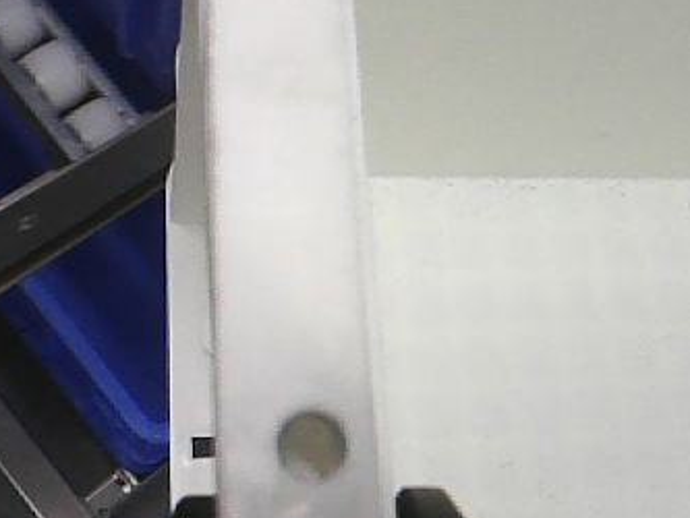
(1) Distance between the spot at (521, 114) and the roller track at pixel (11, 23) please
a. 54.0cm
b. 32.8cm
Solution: b
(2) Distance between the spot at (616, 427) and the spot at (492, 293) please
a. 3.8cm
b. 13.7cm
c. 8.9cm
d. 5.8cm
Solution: d
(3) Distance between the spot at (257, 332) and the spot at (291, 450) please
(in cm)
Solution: 1.1cm
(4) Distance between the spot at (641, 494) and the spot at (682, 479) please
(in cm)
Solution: 1.5cm
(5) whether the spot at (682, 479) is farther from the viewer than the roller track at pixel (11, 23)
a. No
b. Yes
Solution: a
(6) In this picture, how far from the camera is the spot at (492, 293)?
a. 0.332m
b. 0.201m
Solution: a
